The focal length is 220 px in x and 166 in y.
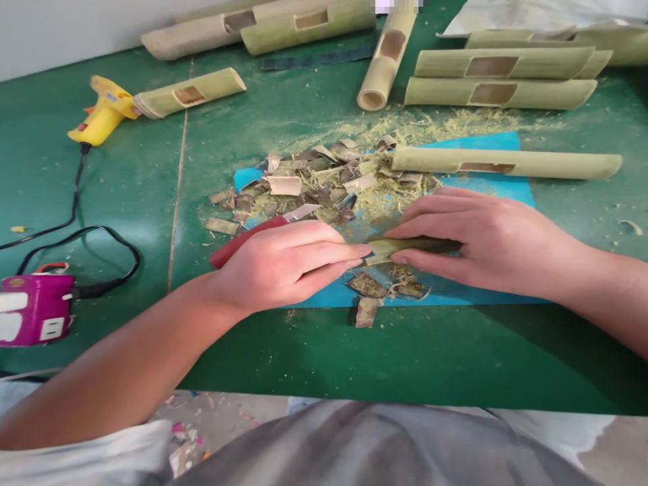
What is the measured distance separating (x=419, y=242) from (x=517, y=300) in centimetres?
10.3

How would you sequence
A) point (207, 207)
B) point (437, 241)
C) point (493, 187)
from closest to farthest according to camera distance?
1. point (437, 241)
2. point (493, 187)
3. point (207, 207)

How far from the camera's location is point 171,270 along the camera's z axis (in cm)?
26.9

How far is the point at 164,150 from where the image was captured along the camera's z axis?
1.003ft

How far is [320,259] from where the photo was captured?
151 millimetres

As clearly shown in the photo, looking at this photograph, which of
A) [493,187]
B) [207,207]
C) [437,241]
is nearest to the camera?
[437,241]

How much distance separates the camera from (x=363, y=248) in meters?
0.18

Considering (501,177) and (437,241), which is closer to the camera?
(437,241)

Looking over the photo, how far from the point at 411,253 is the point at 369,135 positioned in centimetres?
18.2

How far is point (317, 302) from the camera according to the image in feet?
0.71

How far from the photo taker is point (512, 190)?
0.19 m

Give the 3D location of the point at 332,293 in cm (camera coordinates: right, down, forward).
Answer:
(0.9, 6.5, 21.4)

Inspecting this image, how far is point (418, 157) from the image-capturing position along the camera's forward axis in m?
0.19

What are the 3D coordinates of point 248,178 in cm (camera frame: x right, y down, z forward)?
(-8.7, -9.9, 26.1)

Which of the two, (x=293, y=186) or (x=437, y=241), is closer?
(x=437, y=241)

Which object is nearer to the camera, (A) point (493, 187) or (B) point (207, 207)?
(A) point (493, 187)

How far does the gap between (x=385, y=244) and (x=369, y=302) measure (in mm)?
72

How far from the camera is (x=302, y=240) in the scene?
15.1 centimetres

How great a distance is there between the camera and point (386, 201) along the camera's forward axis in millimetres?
217

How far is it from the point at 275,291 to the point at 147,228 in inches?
9.40

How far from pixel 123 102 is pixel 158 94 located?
7.3 cm

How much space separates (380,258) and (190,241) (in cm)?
22.0

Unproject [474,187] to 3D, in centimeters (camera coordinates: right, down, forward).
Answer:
(14.4, -7.0, 19.9)
